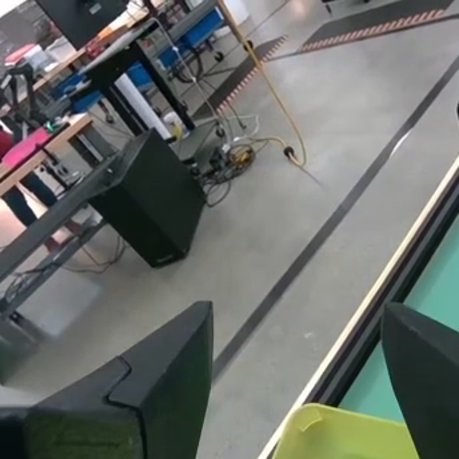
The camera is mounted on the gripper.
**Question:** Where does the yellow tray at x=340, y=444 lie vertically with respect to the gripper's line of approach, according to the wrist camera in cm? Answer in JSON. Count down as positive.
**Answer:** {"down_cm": 19.8}

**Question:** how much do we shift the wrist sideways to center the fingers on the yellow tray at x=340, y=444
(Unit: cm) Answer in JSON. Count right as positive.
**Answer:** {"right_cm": 5.0}

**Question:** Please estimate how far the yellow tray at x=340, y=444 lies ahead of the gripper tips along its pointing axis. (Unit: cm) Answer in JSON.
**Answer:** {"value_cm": 15.7}

